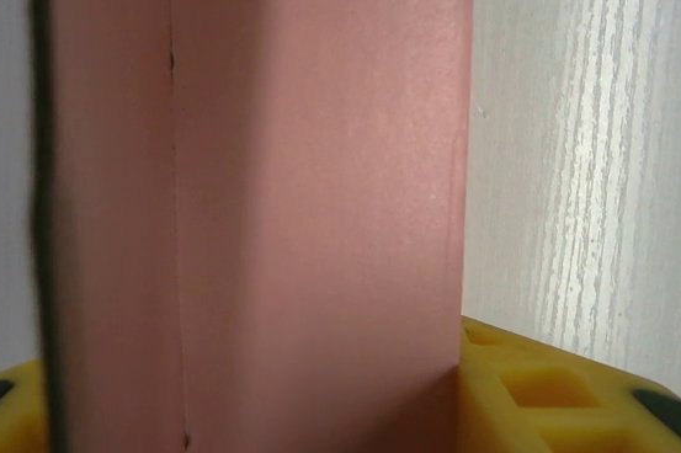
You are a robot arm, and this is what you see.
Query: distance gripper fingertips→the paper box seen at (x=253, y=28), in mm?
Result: Approx. 60 mm.
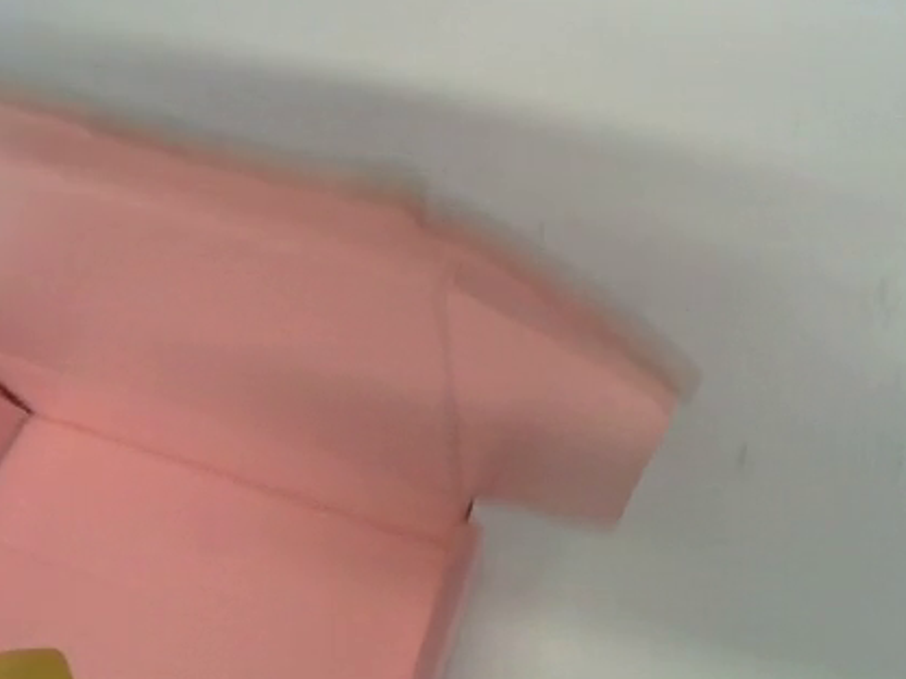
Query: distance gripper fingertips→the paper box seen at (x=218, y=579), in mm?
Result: Approx. 161 mm.
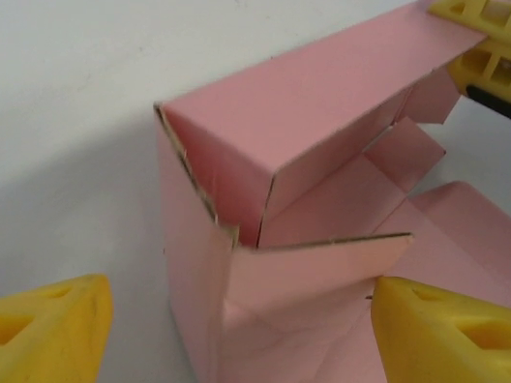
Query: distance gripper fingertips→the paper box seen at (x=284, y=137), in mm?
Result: Approx. 40 mm.
